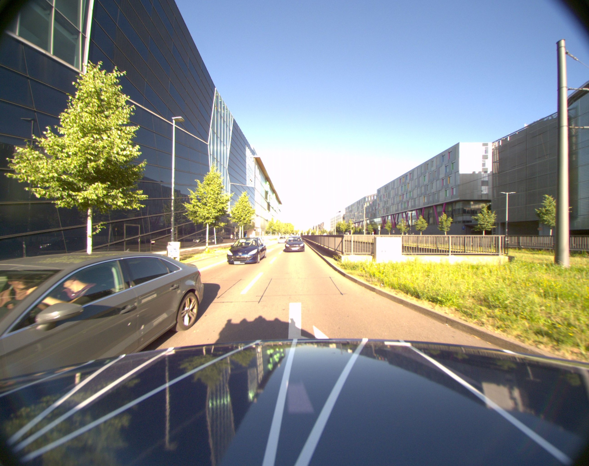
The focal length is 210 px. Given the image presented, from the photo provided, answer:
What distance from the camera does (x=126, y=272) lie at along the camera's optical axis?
2.66m

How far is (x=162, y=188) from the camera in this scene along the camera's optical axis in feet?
59.2

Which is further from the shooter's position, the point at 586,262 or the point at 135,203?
the point at 586,262

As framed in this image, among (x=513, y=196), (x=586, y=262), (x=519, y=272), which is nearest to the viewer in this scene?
(x=519, y=272)

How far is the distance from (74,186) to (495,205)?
67902 millimetres

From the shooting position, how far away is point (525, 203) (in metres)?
41.3

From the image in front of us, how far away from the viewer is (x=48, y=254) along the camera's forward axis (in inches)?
387

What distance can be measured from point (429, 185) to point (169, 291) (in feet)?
286

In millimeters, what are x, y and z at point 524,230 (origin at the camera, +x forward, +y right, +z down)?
(47852, 53022, -1043)

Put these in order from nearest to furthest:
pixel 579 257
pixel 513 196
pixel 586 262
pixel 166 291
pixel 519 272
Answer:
1. pixel 166 291
2. pixel 519 272
3. pixel 586 262
4. pixel 579 257
5. pixel 513 196

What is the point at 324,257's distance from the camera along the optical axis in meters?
13.0

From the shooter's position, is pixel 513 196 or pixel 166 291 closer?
pixel 166 291

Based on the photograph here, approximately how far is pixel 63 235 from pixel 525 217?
215 feet

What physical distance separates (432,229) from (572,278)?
243 ft

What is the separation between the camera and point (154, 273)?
3.09 meters

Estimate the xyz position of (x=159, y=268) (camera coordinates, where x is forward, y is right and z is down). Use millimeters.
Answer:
(3232, -2129, 513)

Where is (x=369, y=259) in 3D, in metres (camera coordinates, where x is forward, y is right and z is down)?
(9.94, 3.53, 1.17)

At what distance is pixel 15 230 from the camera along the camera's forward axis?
8.65 meters

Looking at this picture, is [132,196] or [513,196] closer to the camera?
[132,196]

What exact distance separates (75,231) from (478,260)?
67.7 feet

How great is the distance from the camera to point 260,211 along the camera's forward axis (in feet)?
214

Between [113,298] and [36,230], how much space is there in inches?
475

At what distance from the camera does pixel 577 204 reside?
1330 inches
